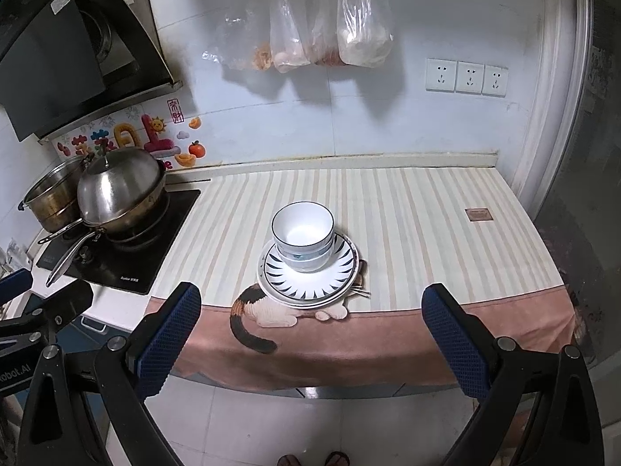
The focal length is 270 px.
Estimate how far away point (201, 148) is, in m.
0.833
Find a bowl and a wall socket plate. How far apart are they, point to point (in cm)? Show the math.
Bowl: at (303, 227), depth ~ 54.3 cm
Wall socket plate: at (470, 73), depth ~ 58.7 cm
Gap in the image plane ~ 61.0 cm
Depth gap = 58.7 - 54.3 = 4.4 cm
Total distance = sqrt(gap in the image plane**2 + depth gap**2) = sqrt(61.0**2 + 4.4**2) = 61.2 cm
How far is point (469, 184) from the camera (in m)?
0.715
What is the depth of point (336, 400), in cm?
95.8
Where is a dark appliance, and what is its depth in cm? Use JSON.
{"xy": [129, 267], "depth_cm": 62.1}
